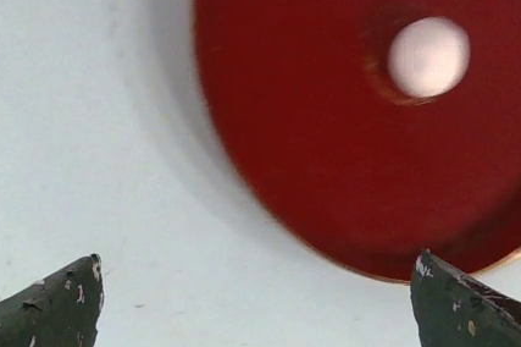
How far is it, along the gripper's heading, from the fingertips to the round red plate at pixel column 392, row 176? Answer: 15.3 centimetres
How far do I need to slide sideways to line up with the round red plate at pixel column 392, row 176? Answer: Right 8.8 centimetres
